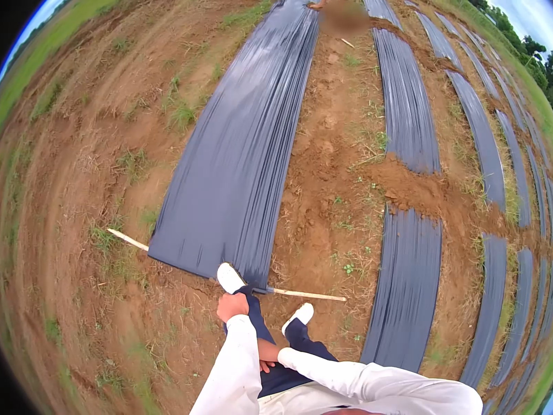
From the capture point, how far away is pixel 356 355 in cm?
108.2

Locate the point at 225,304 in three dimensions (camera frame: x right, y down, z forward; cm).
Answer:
(-15.5, 28.6, 57.3)

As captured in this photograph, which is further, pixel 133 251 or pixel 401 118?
pixel 401 118

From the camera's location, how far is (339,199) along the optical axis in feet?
4.53

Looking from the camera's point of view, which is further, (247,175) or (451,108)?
(451,108)

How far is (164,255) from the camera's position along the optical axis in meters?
1.05

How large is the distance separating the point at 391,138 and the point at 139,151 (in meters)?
1.92

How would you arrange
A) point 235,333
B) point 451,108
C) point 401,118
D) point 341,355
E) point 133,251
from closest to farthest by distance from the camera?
point 235,333 < point 341,355 < point 133,251 < point 401,118 < point 451,108

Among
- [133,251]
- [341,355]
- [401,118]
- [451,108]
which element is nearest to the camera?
[341,355]

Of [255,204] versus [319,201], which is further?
[319,201]

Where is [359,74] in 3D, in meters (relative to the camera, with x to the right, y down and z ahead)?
(0.771, -1.297, 1.652)

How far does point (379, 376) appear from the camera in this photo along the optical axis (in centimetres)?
30.1

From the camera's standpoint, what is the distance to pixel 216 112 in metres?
1.25

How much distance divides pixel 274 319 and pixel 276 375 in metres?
0.83

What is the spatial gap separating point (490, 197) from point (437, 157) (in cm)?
90.4

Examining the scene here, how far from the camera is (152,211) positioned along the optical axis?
124.9 centimetres

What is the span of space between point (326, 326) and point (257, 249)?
2.296 ft

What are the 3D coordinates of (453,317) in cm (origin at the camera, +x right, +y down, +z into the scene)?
(161.0, 103.3, 125.3)

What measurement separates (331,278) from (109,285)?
1.62 metres

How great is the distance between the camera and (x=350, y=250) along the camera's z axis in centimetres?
129.8

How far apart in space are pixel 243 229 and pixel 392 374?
40.31 inches

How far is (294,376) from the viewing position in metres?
0.43

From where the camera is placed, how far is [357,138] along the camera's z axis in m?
1.50
